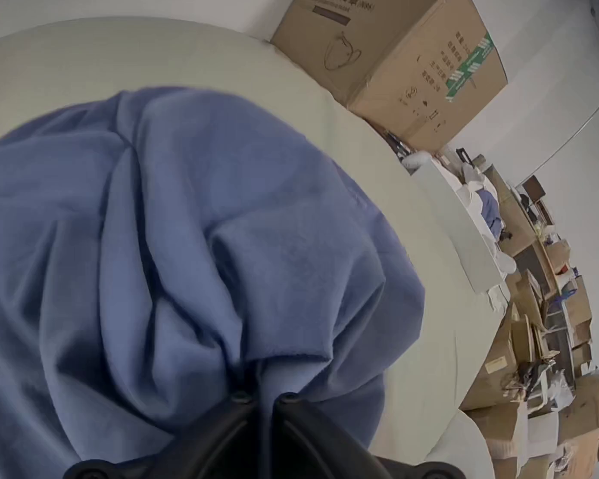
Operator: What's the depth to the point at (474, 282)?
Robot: 389 mm
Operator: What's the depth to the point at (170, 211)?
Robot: 95 mm
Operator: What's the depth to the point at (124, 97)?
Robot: 140 mm
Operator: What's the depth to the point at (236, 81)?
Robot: 331 mm
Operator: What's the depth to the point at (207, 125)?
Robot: 130 mm
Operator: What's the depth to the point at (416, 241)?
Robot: 324 mm
